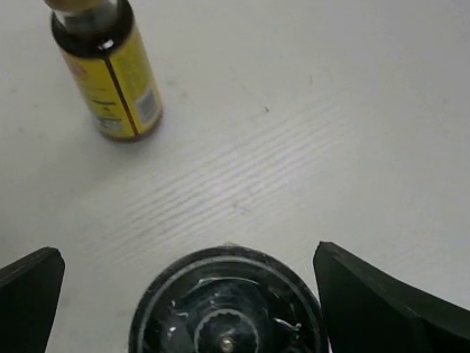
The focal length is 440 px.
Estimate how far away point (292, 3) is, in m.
0.314
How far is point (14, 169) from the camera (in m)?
0.287
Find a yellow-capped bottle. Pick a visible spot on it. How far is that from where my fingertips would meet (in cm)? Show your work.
Where the fingertips would meet: at (186, 255), depth ≈ 14.9 cm
Yellow-capped bottle: at (95, 34), depth ≈ 18.3 cm
Forward = object depth - fingertip depth = 18.3 - 14.9 = 3.4 cm
Right of the fingertips ≈ -3.9 cm
Down from the fingertips ≈ -8.8 cm
Distance = √(forward² + right² + down²) = √(3.4² + (-3.9)² + (-8.8)²) = 10.2 cm
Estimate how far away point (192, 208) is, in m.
0.281
